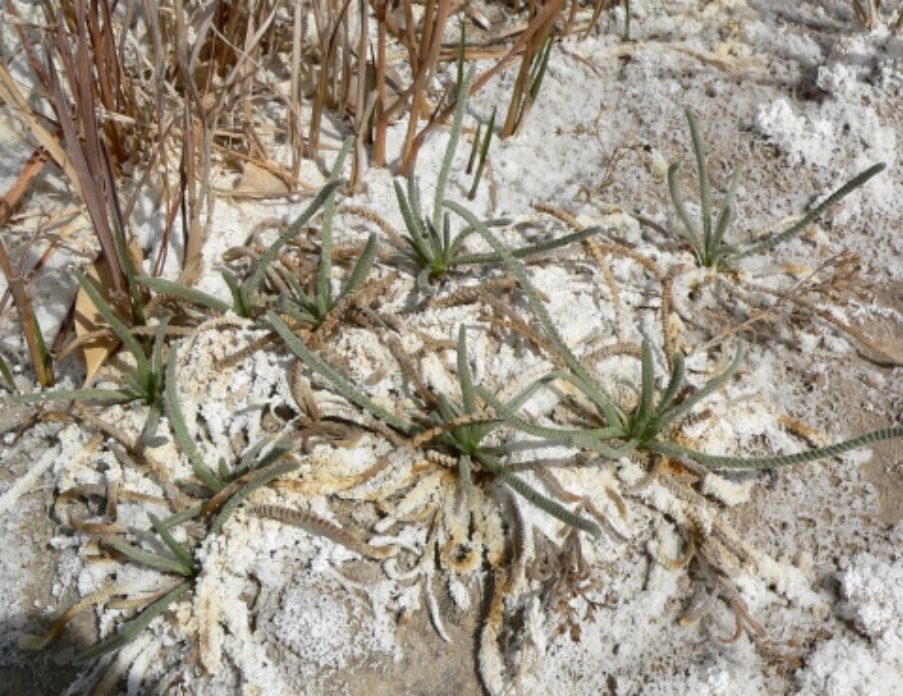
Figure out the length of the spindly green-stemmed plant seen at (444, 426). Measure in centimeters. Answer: 15.0
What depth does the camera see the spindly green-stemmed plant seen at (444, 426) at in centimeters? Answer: 51.7
